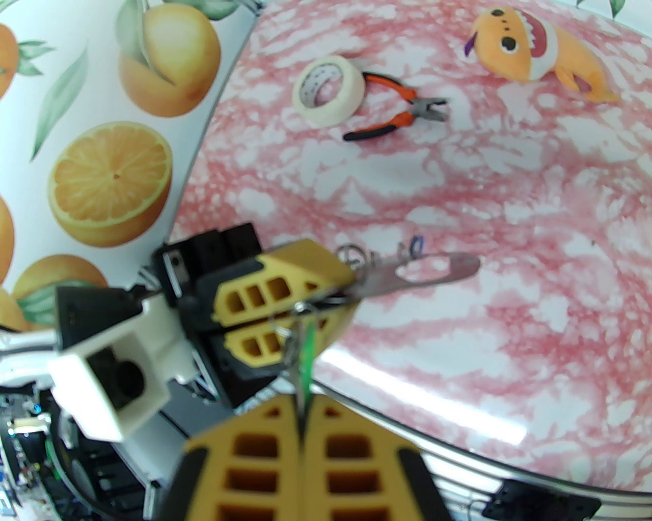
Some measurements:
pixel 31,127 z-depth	427 mm
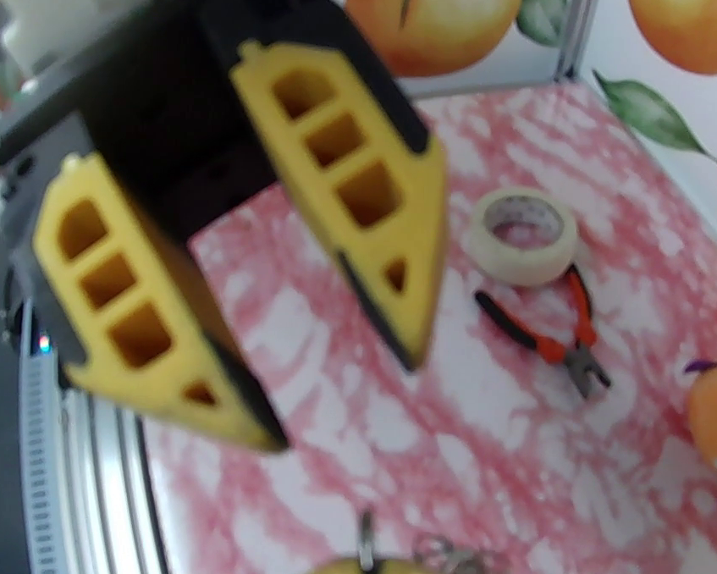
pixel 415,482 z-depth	451 mm
